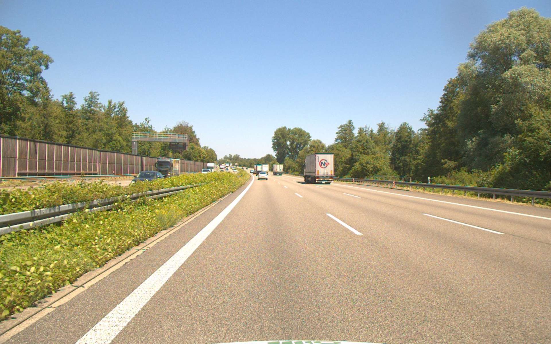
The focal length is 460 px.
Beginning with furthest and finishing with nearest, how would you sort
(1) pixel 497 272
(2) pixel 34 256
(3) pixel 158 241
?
(3) pixel 158 241
(1) pixel 497 272
(2) pixel 34 256

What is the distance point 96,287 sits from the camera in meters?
6.13

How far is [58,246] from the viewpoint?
23.9 ft

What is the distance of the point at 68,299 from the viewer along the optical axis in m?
5.69

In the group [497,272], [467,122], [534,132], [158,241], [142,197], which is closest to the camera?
[497,272]

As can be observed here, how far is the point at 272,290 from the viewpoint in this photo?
602 centimetres

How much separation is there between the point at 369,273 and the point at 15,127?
50647 millimetres

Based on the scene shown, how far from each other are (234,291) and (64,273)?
2.31 m

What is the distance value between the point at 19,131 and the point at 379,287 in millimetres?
51428

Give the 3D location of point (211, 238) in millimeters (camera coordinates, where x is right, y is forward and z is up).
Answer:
(-1582, 10661, -1524)

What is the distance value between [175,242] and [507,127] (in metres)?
51.5

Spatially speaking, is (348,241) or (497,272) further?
(348,241)

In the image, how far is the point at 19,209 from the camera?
25.7 feet

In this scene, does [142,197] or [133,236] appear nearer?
[133,236]

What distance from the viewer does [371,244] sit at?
10.0m

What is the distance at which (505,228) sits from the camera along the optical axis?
1300 centimetres

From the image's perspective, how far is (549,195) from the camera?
72.0 feet

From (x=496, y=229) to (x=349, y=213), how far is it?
5.88 metres

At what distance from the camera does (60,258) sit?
21.5 feet

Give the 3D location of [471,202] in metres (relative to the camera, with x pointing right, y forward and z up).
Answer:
(10.02, 24.25, -1.66)

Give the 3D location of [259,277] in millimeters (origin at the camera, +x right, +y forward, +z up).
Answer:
(-297, 6777, -1516)

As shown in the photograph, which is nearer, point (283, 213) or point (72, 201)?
point (72, 201)

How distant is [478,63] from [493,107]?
6.12 meters
